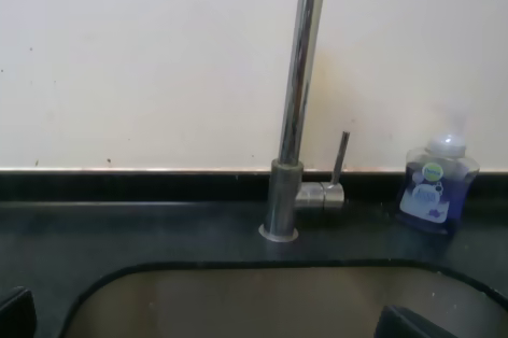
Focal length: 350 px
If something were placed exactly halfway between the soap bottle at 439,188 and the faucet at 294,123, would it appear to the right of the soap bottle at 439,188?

no

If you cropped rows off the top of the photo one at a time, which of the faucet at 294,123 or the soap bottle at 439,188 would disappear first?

the faucet

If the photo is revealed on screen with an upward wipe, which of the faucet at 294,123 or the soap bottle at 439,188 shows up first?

the soap bottle

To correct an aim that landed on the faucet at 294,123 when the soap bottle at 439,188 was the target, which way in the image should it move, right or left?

right

